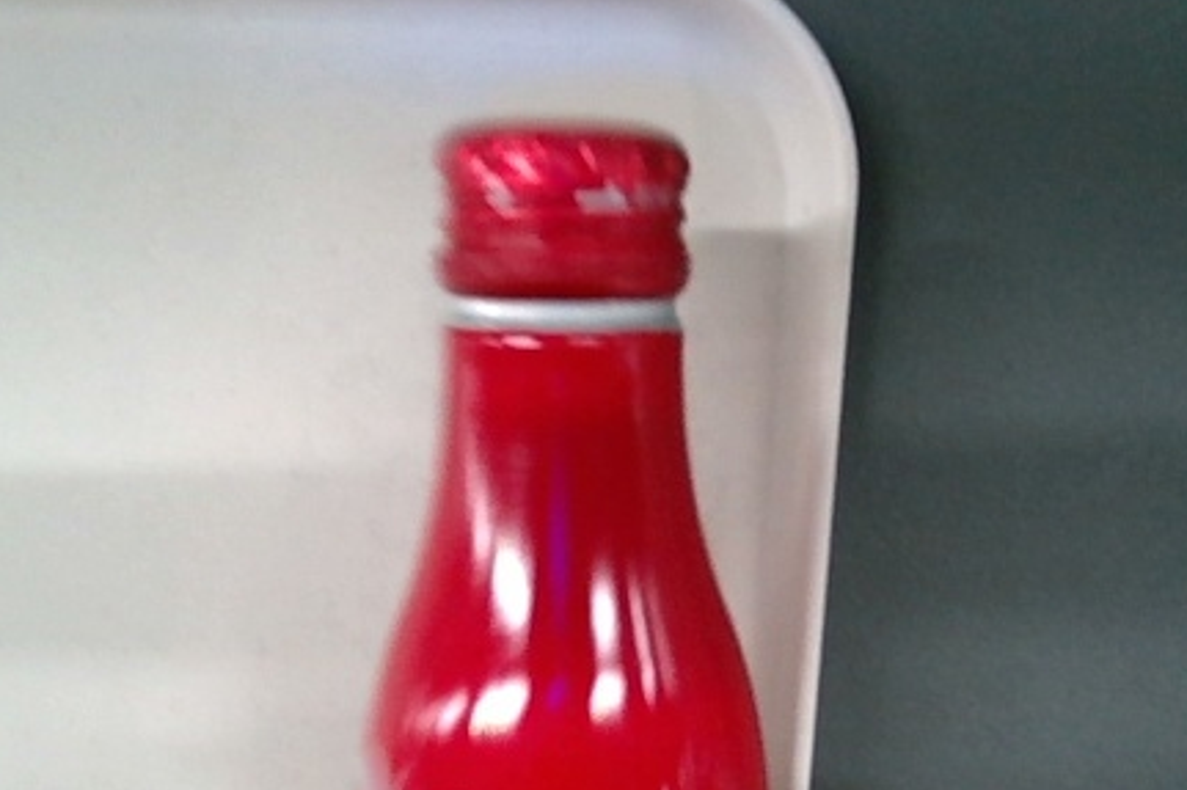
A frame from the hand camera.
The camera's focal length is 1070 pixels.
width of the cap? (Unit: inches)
0.6
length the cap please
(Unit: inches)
0.9
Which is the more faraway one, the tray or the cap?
tray
